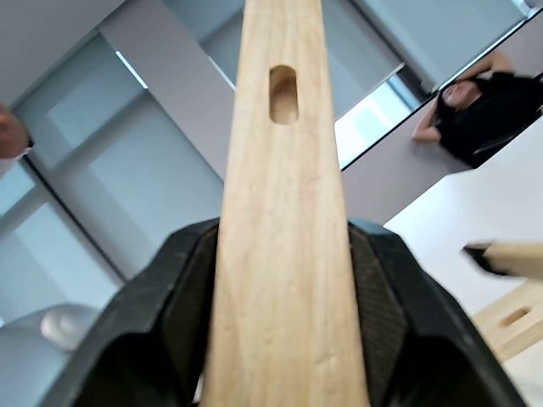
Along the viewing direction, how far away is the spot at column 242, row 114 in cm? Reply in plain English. The spot at column 242, row 114 lies at roughly 9.4 cm from the camera.
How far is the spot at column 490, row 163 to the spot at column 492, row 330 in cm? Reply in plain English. A string stretched from the spot at column 490, row 163 to the spot at column 492, row 330 would measure 55.3 cm.
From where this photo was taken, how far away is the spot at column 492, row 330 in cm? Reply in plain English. Seen from the camera, the spot at column 492, row 330 lies at a depth of 25.3 cm.
